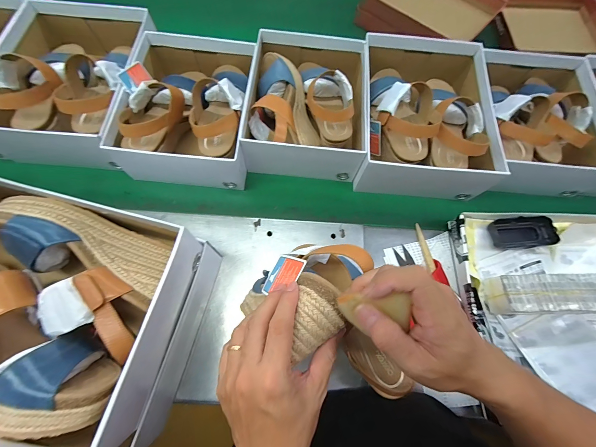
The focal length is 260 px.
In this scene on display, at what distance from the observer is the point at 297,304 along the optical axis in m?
0.225

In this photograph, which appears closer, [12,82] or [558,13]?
[12,82]

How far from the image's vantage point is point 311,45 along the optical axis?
1.794 feet

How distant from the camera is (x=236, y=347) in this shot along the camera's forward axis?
22.0cm

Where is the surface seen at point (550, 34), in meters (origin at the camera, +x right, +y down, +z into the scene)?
(0.824, -0.616, 0.859)

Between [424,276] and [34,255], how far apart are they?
36.9 centimetres

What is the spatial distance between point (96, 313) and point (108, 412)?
9.5 centimetres

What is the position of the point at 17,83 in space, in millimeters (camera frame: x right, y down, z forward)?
(-503, -250, 473)

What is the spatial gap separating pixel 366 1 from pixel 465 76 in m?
0.301

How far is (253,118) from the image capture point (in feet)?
1.643

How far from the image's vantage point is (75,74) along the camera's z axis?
46.3 cm

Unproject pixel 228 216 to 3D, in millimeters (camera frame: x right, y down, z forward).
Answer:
(-127, -12, 483)

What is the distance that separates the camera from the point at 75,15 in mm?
542

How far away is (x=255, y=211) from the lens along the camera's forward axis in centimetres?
49.5

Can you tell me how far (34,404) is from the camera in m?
0.221

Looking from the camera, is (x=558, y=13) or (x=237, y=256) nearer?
(x=237, y=256)

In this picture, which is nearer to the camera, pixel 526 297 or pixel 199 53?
pixel 526 297

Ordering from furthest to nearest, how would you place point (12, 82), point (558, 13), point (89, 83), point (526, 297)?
point (558, 13) → point (89, 83) → point (12, 82) → point (526, 297)

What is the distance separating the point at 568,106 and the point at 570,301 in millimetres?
374

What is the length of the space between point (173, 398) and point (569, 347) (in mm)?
618

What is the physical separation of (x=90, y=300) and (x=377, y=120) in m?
0.502

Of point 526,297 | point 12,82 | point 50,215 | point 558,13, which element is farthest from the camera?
point 558,13

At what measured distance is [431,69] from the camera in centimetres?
57.0
